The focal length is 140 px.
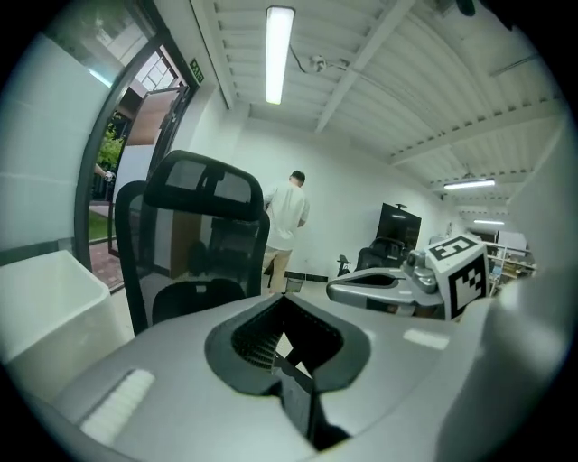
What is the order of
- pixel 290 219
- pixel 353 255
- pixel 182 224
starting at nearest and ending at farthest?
1. pixel 182 224
2. pixel 290 219
3. pixel 353 255

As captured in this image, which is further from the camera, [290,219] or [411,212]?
[411,212]

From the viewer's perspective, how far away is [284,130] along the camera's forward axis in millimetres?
2080

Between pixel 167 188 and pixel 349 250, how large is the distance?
268.1 centimetres

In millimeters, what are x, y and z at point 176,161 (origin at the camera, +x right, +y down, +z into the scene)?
(-280, -177, 274)

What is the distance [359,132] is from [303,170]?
1.333 metres

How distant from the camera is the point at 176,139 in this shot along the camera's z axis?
4.067 ft

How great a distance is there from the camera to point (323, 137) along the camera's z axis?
216.5cm

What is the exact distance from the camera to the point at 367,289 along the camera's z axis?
13.0 cm

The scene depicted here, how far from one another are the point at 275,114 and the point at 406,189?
3220 mm

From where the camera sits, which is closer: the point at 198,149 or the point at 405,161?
the point at 198,149

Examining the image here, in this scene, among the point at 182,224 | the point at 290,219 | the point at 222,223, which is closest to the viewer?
the point at 182,224

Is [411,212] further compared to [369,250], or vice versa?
[411,212]

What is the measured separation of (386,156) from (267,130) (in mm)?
2526

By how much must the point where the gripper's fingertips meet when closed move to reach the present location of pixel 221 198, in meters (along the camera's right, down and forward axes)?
(-0.206, -0.149, 0.288)

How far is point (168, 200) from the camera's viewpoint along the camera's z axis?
290mm

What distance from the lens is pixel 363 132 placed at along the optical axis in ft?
6.458

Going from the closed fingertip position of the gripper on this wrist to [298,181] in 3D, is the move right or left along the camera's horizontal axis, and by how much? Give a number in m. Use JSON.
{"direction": "right", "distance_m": 0.139}

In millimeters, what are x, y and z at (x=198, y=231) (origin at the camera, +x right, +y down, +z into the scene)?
(-263, 6, 371)

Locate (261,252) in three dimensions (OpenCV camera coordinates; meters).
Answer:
(-0.093, 0.090, 0.524)

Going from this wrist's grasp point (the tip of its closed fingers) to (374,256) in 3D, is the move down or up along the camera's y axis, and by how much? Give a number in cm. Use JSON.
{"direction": "down", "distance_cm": 17.7}

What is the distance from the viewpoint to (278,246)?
1.405 meters

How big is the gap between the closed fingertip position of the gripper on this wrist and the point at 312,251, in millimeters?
2316

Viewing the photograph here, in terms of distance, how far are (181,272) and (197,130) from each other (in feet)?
6.061

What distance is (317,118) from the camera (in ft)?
6.451

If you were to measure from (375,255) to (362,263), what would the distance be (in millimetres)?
128

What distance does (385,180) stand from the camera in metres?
2.387
